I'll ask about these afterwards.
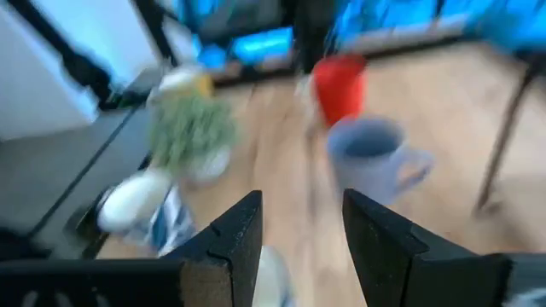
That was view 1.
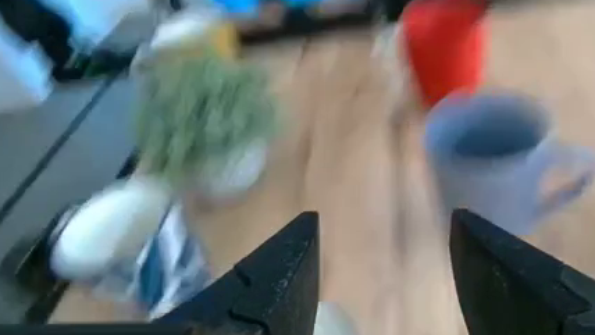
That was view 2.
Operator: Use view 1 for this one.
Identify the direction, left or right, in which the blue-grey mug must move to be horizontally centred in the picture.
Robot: left
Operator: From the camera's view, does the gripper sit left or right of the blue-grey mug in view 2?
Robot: left
